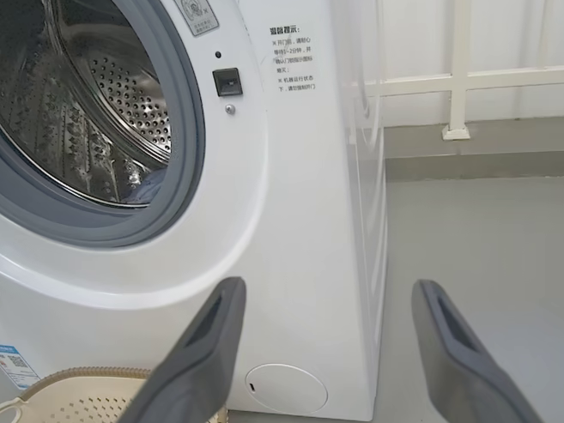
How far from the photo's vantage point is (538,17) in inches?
38.36

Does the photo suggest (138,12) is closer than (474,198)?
Yes

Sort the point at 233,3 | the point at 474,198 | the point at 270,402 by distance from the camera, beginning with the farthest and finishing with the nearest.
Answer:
1. the point at 474,198
2. the point at 270,402
3. the point at 233,3

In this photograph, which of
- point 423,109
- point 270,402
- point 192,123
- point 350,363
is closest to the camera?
point 192,123

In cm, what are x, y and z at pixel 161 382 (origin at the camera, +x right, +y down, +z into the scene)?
(-1.9, 2.8, 6.9)

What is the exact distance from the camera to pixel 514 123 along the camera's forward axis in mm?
1158

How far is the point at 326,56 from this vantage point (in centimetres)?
30.2

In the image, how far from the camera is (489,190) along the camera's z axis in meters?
1.00

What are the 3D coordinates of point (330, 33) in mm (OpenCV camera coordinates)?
(33, -124, 295)

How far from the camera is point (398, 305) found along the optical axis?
2.363ft

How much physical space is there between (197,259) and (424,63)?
2.864 feet

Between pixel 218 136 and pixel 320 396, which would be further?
pixel 320 396

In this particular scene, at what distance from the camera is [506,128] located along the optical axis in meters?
1.14

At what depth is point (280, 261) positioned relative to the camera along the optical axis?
413mm

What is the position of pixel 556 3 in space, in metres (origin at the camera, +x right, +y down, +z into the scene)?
(0.642, -0.491, 0.950)

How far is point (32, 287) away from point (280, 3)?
0.45 meters

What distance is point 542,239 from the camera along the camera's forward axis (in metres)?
0.81

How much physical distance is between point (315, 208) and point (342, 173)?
1.64 inches

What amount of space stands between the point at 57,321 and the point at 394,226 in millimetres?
667

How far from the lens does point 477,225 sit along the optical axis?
0.89 m

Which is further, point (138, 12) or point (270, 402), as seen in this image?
point (270, 402)

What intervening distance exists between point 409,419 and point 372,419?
0.157 ft

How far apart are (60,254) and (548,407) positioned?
24.86 inches
